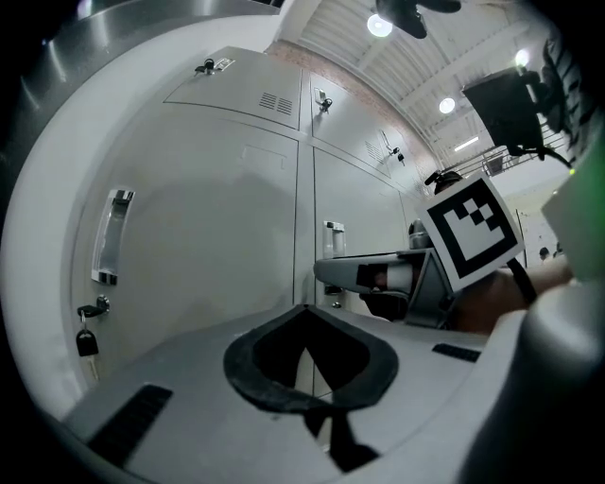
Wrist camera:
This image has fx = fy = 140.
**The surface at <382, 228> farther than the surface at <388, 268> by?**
~16.2 centimetres

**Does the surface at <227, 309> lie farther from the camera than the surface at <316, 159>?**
no

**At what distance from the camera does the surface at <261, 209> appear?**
~16.8 centimetres

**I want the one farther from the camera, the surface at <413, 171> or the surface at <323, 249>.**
the surface at <413, 171>

